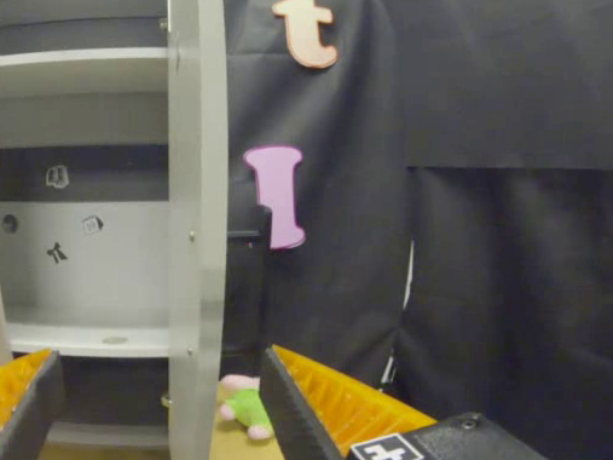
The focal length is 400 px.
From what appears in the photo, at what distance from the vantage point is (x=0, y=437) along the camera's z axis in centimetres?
6.6

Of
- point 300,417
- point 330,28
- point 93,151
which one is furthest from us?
point 330,28

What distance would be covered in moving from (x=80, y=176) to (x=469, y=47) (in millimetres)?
1181

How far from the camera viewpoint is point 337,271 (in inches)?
47.93

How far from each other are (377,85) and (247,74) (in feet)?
1.510

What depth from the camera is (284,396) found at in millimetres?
128

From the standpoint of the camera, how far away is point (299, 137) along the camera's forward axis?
105.9cm

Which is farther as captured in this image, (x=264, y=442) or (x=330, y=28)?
(x=330, y=28)

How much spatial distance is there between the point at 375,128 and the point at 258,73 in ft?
1.391

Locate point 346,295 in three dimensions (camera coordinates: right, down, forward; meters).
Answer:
(0.140, 0.239, 1.253)

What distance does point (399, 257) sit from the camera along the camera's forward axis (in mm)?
1328

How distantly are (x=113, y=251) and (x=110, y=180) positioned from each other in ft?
0.495

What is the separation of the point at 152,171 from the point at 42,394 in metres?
0.626

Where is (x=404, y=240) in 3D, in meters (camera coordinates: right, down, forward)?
(0.346, 0.043, 1.324)

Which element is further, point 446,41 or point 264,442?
point 446,41

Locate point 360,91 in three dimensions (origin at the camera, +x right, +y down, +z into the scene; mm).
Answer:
(201, -480, 1163)

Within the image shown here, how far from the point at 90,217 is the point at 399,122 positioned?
1.032m

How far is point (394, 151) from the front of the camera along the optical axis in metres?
1.253

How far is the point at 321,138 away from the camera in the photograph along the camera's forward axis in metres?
1.080

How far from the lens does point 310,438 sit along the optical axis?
100mm

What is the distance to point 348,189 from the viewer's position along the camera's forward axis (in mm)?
1180

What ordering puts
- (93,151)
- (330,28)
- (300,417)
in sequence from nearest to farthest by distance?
1. (300,417)
2. (93,151)
3. (330,28)
